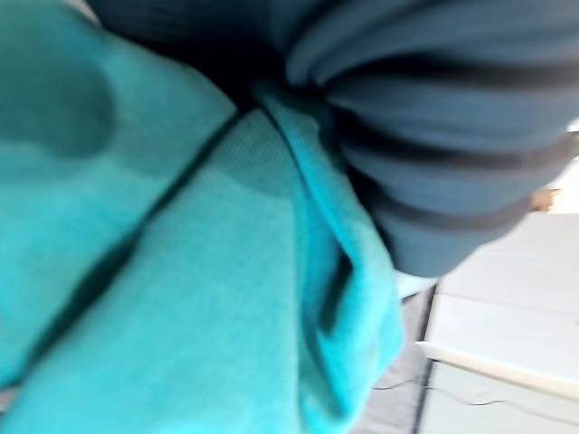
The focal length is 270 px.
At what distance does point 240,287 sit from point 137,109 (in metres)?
0.049

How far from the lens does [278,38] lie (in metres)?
0.068

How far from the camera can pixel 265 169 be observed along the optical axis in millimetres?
71

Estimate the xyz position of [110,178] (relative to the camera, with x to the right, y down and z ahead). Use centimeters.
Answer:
(-4.3, -1.1, 6.3)

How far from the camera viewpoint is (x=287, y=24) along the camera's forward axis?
6.4cm

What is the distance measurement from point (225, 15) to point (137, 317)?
79 millimetres

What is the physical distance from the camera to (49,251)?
0.198ft

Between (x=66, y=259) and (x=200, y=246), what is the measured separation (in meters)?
0.029

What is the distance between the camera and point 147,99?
6.7 cm

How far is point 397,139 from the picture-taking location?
6.7 cm

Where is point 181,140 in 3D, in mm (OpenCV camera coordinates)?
(-29, -22, 70)

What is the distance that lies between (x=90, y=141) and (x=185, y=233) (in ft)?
0.098

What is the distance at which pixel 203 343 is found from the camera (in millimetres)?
64

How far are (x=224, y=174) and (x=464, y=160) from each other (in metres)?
0.058

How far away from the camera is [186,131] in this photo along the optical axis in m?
0.070

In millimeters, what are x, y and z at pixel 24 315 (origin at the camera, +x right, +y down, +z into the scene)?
(-59, 19, 58)

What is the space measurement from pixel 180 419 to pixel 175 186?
5.3cm

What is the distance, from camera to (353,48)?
2.34 inches
